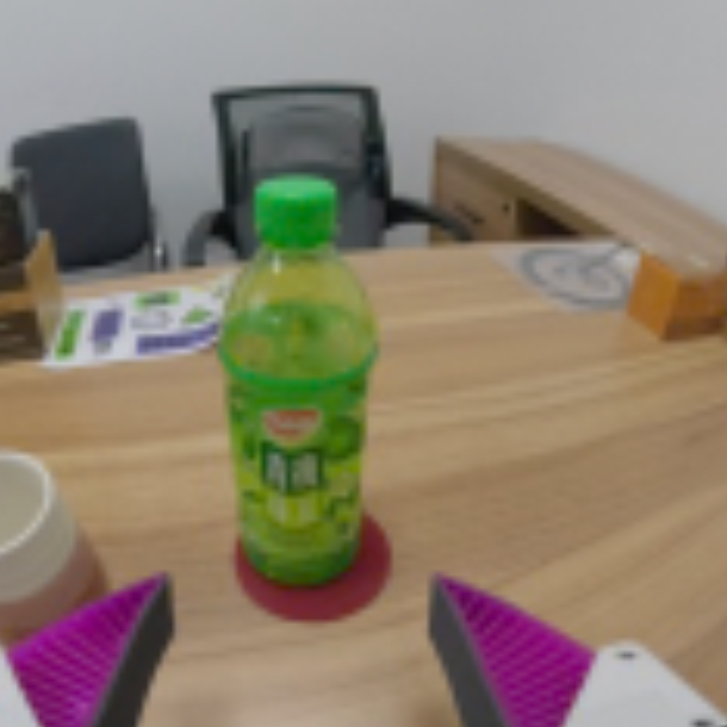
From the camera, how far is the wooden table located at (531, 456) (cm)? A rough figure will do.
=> 37 centimetres or so.
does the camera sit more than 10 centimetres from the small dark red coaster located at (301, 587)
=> Yes.
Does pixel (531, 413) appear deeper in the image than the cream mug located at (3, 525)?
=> Yes.
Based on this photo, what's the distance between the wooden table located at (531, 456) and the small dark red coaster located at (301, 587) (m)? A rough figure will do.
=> That's roughly 0.19 metres.
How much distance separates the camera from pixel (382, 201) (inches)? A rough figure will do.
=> Depth: 50 inches.
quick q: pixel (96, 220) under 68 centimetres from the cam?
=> No.
